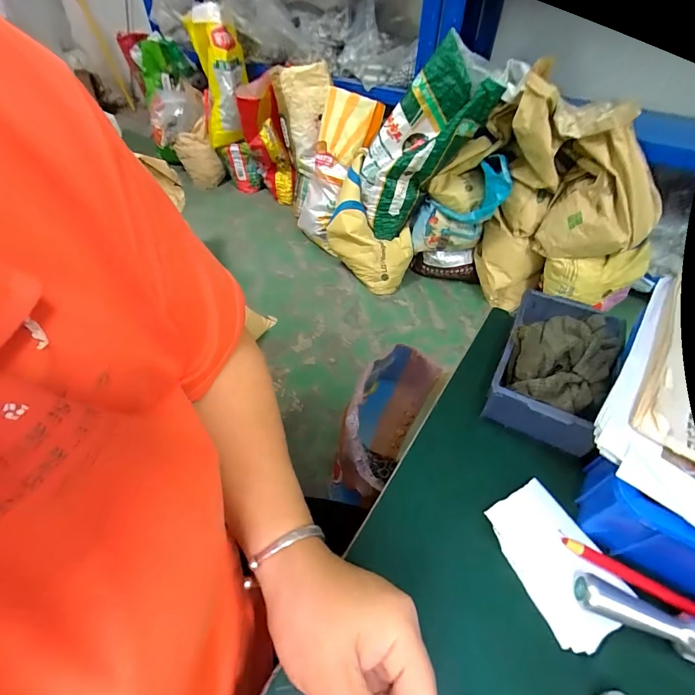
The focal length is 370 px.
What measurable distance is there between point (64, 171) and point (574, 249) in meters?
1.38

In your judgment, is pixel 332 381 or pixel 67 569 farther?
pixel 332 381

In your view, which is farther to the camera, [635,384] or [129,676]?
[635,384]

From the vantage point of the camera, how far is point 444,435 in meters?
0.34

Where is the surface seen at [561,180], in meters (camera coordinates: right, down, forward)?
(0.697, -0.545, 1.191)

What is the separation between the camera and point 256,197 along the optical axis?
6.548 feet

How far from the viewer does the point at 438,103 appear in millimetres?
1185

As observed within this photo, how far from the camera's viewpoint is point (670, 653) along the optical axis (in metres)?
0.23

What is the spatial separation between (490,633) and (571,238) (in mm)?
1240

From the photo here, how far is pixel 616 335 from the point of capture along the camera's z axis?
1.087ft

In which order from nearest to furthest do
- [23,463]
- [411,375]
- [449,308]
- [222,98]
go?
1. [23,463]
2. [411,375]
3. [449,308]
4. [222,98]

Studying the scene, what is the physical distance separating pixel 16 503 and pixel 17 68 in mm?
139

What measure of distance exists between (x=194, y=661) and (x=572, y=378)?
12.75 inches

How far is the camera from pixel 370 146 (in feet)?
4.60

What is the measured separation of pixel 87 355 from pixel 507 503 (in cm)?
28.8

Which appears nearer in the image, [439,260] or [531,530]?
[531,530]

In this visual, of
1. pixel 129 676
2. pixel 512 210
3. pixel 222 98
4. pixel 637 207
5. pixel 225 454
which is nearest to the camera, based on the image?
pixel 129 676

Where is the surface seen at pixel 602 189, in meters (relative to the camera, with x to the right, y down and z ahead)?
(0.767, -0.474, 1.098)

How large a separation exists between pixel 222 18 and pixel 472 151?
5.642 ft

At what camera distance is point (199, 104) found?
6.993ft

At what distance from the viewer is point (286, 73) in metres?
1.82

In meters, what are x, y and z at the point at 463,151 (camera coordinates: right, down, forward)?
(0.400, -0.677, 1.263)

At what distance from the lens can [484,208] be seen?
124.7 centimetres
